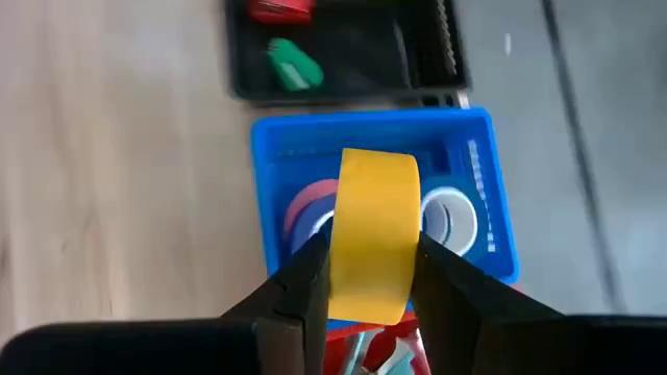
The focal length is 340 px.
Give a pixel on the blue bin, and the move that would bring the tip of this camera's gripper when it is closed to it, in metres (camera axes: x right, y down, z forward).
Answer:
(474, 178), offset (0.081, -0.026, 0.118)

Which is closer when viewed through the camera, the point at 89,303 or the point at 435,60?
the point at 89,303

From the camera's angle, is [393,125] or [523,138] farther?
[523,138]

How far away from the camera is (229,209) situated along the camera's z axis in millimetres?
217

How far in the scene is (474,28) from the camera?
1037 millimetres

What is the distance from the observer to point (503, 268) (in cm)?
21.0

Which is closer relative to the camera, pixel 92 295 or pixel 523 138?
pixel 92 295

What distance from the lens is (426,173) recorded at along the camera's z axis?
0.257 m

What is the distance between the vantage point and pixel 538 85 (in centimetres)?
109.6

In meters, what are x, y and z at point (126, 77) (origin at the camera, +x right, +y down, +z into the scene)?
(-0.133, -0.070, 0.209)

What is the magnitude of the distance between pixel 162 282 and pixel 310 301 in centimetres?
17.1

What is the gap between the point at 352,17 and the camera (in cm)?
26.3

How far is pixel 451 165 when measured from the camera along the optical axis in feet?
0.804

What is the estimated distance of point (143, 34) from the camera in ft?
0.706

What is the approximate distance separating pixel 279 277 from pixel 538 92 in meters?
1.259

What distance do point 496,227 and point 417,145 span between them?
8.2 centimetres

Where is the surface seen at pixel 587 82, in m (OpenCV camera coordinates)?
(0.875, -0.377, 1.178)

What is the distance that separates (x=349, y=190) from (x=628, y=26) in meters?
1.756

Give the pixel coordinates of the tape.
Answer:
(372, 234)
